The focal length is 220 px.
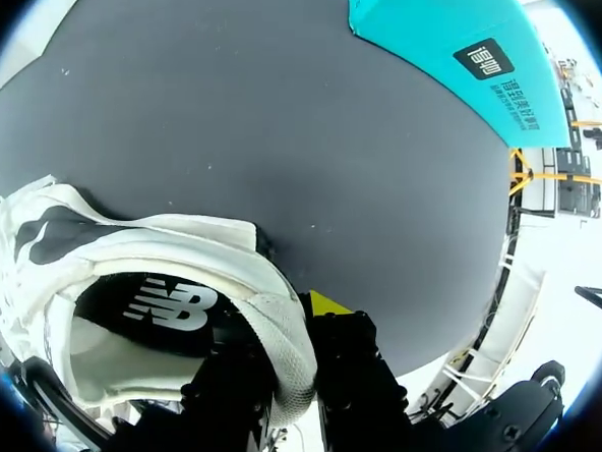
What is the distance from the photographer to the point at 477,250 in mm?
242

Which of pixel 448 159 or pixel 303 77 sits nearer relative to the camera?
pixel 303 77

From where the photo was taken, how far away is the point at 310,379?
6.4 centimetres

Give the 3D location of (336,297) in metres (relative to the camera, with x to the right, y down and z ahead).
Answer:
(0.031, 0.063, 0.179)

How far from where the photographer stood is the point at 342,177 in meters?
0.162

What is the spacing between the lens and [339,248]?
0.171 meters

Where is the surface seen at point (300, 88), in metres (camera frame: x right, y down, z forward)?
(0.000, -0.105, 0.141)

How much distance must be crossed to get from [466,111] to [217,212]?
1.060 ft

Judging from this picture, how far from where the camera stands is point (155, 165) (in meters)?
0.123

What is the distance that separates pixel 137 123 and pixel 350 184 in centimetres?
17.4

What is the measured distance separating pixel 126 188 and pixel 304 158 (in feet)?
0.450

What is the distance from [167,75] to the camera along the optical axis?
0.111 metres

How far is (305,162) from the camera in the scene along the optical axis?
0.499 feet

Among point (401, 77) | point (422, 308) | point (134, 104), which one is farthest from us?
point (422, 308)

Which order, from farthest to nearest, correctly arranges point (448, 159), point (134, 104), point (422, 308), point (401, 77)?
1. point (422, 308)
2. point (448, 159)
3. point (401, 77)
4. point (134, 104)

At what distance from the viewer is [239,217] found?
146 mm

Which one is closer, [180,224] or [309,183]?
[180,224]

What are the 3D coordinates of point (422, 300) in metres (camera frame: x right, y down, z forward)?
(0.145, 0.091, 0.217)

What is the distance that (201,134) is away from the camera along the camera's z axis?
5.07 inches

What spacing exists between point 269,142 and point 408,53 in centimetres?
17.6

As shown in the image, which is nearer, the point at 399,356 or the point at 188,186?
the point at 188,186

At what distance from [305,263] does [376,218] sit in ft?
0.234

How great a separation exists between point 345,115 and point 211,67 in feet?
0.372
